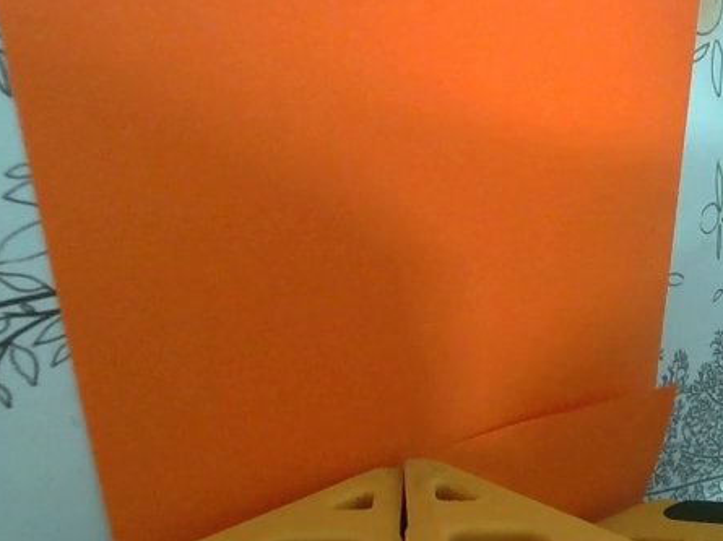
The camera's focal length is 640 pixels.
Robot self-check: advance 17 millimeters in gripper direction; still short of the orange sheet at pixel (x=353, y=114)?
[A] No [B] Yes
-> [A] No
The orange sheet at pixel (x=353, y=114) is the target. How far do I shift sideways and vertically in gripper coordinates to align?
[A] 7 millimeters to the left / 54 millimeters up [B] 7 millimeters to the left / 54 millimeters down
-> [A] 7 millimeters to the left / 54 millimeters up
